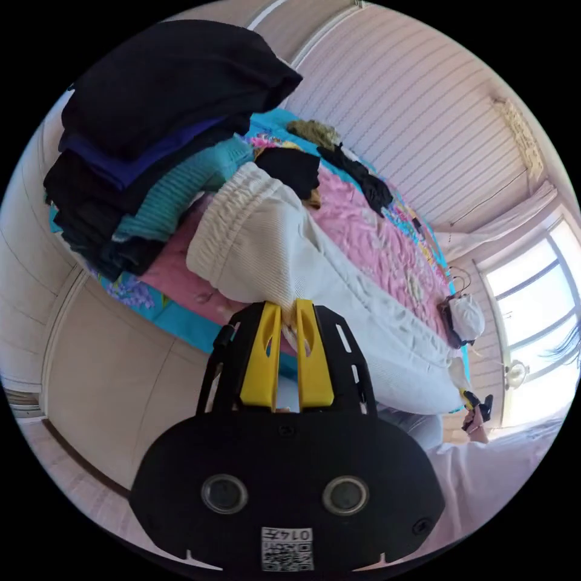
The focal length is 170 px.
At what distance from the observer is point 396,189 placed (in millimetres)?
1602

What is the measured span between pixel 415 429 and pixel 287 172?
1093 mm

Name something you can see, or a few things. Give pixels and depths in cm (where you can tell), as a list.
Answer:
- white long pants (315, 272)
- pink flowered quilt (369, 236): 65.3 cm

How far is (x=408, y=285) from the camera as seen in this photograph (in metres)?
0.700

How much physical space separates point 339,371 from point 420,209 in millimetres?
2628

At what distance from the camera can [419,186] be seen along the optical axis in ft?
4.842

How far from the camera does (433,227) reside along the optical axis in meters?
1.804

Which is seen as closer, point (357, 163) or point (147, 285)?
point (147, 285)

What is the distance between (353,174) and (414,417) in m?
1.386

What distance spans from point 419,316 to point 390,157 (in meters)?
1.906

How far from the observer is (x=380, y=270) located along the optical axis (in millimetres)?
593

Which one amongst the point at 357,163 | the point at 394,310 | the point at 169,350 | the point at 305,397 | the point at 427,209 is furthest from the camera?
the point at 427,209

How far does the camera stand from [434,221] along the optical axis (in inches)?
68.18

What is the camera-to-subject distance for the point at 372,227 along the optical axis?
27.84 inches

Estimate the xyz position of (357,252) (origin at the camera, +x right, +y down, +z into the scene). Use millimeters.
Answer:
(217, -152, 538)

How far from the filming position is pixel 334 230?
0.521 m

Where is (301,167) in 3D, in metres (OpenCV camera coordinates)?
(0.033, -0.475, 0.518)

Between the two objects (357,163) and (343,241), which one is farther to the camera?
(357,163)
